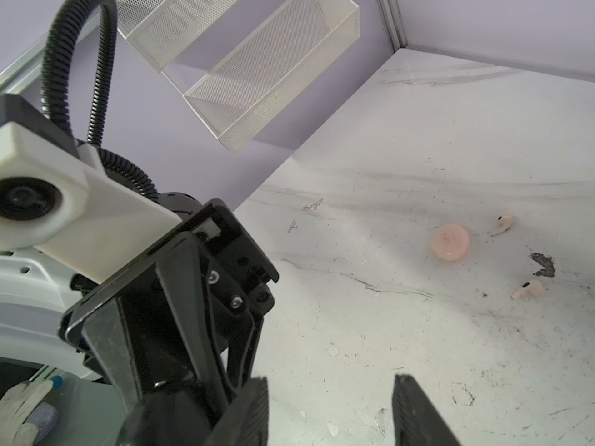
[request] Please report the distance between the lens and pixel 502,223.
A: 38 centimeters
B: 12 centimeters
C: 6 centimeters
D: 21 centimeters
[reply] A
[request] Let me check the distance from pixel 502,223 to pixel 349,212.
A: 24 centimeters
B: 11 centimeters
C: 50 centimeters
[reply] A
[request] Could you tell me how far apart pixel 283,188 and pixel 447,81 really are?
A: 39 centimeters
B: 57 centimeters
[reply] A
[request] Please tell me the depth of pixel 283,188 as seen from the camera.
A: 67 centimeters
B: 32 centimeters
[reply] A
[request] Can you see whether pixel 484,348 or pixel 310,20 is farther from the camera?
A: pixel 310,20
B: pixel 484,348
[reply] A
[request] Does the camera see pixel 274,389 from a shorter distance than pixel 349,212?
A: No
B: Yes
[reply] B
